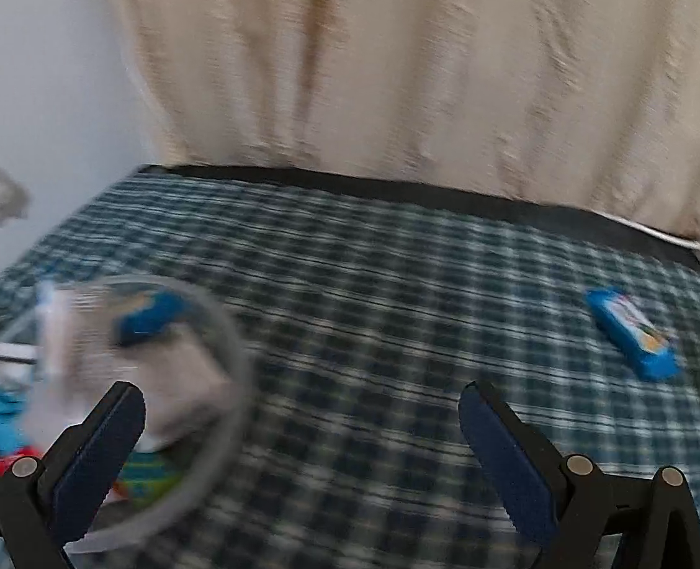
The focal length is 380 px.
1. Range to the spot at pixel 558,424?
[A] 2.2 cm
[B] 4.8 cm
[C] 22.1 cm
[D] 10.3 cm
C
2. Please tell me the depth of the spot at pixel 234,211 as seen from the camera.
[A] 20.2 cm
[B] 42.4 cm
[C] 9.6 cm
B
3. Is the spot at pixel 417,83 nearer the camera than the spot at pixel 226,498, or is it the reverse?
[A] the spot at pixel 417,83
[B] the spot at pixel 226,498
B
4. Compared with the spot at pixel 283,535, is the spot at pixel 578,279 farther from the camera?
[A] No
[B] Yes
B
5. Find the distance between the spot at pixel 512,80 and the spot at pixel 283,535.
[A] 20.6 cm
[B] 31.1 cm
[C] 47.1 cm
C
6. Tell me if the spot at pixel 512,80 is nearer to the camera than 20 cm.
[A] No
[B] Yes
A
